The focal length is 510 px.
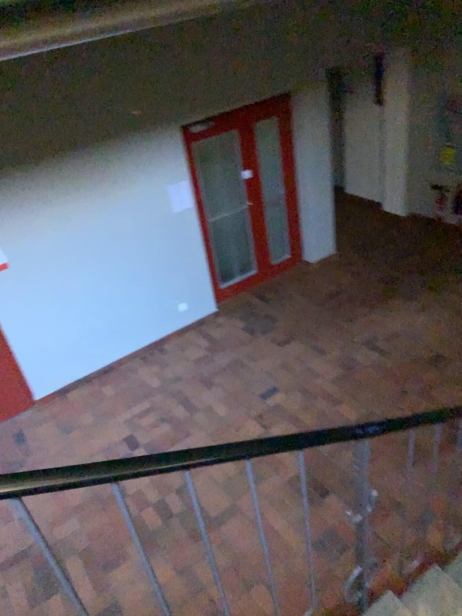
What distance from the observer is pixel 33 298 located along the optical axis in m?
4.70

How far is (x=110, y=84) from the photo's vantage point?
434 centimetres

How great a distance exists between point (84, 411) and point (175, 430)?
39.4 inches

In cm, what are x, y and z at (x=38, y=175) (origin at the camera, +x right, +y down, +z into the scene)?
(-161, -106, 432)

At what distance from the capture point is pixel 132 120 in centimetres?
457

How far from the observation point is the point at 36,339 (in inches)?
192

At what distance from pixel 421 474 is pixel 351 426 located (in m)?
0.68

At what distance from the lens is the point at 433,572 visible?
2.22 meters

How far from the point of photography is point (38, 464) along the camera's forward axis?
4.43m

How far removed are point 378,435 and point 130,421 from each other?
87.4 inches

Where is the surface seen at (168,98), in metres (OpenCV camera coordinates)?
(-0.56, -1.85, 4.69)

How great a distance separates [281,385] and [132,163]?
8.21 feet

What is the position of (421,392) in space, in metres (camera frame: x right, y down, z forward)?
(1.70, 0.81, 4.55)

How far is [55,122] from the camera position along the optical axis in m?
4.22

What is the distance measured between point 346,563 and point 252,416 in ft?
5.20

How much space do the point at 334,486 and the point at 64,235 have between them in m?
3.12

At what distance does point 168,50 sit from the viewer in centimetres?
450

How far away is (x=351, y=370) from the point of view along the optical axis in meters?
4.93
